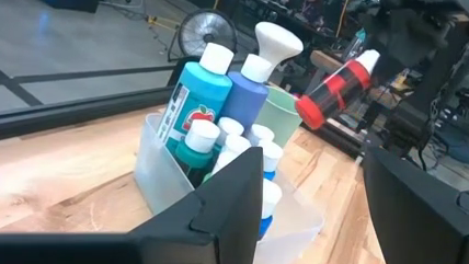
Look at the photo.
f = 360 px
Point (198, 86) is 5.0 inches above the table.
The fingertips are 7.9 inches off the table.
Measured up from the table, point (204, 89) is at 5.0 inches.
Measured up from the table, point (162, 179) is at 1.6 inches.
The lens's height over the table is 9.5 inches.
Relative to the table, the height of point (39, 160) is 0.0 inches.
